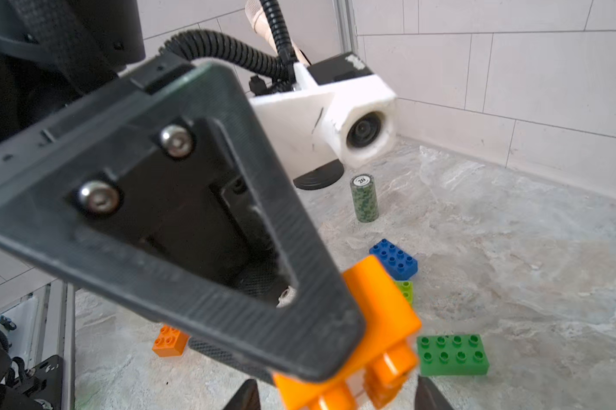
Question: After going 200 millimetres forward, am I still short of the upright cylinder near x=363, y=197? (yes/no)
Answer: Yes.

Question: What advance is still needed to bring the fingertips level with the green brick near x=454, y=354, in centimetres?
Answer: Something like 14.9 centimetres.

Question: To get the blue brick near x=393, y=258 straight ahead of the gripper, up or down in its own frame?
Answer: In the gripper's own frame, the vertical direction toward the blue brick near x=393, y=258 is down.

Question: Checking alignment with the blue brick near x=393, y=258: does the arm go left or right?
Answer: Right!

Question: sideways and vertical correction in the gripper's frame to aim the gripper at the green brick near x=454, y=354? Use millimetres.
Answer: The alignment correction needed for the green brick near x=454, y=354 in the gripper's own frame is 121 millimetres to the right and 157 millimetres down.

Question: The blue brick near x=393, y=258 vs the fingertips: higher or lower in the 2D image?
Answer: The blue brick near x=393, y=258 is higher in the 2D image.

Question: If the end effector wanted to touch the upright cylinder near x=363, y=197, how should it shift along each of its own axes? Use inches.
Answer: Move the gripper 1.8 inches to the right, 3.7 inches down and 15.3 inches forward.

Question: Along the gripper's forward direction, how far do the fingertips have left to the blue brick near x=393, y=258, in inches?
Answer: Still 10.9 inches.

